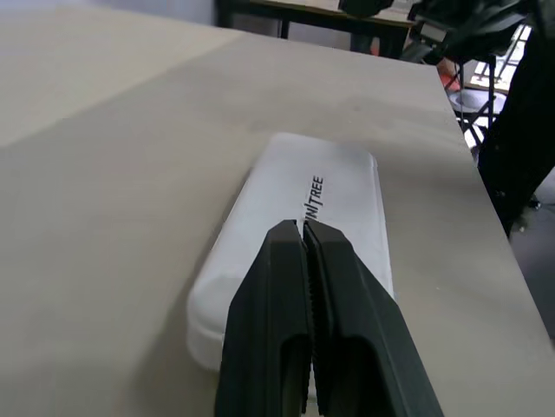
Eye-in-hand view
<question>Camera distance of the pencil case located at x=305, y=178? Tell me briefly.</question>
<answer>About 20.0 centimeters from the camera.</answer>
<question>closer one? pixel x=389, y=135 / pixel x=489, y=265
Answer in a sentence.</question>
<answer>Pixel x=489, y=265 is nearer the lens.</answer>
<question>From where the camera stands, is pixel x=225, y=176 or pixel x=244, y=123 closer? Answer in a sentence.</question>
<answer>Pixel x=225, y=176 is closest.</answer>
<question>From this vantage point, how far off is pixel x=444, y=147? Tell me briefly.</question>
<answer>About 35.0 centimeters.</answer>
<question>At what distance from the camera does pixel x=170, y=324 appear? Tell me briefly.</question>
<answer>Roughly 14.9 centimeters from the viewpoint.</answer>
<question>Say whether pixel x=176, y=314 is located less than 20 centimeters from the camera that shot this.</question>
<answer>Yes</answer>
